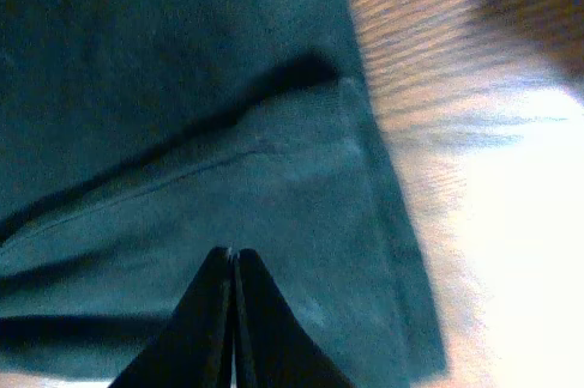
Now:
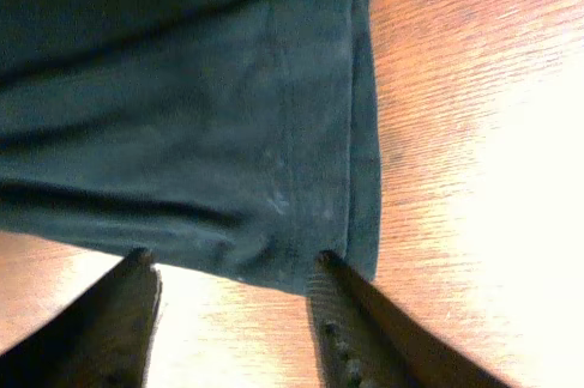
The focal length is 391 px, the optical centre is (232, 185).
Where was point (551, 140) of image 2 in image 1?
[476, 338]
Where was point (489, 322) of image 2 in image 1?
out of view
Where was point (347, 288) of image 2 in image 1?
on the gripper
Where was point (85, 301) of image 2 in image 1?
on the gripper
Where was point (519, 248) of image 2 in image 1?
out of view
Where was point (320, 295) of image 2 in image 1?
on the gripper
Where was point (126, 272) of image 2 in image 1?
on the gripper
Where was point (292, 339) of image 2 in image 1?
out of view
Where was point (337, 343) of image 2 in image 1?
on the gripper
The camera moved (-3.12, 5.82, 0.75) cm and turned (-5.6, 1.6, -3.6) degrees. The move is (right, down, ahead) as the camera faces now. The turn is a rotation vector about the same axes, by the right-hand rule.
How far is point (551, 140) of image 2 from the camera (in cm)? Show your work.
In image 1: (476, 338)
Lens distortion: small
Corrected for the turn = (476, 338) rotated by (5.6, -1.6, 3.6) degrees = (445, 307)
Shift in y = 307 - 140 = 167 px
Pixels from centre = 307 - 185 = 122 px
Depth = (focal length * move down - pixels from centre * move ahead) / shift = (391 * 5.82 - 122 * 0.75) / 167 = (2275.62 - 91.5) / 167 = 2184.12 / 167 = 13.1 cm
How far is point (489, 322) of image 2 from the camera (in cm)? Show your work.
In image 1: out of view, so can't triangulate
Estimated depth ~ 16.4 cm
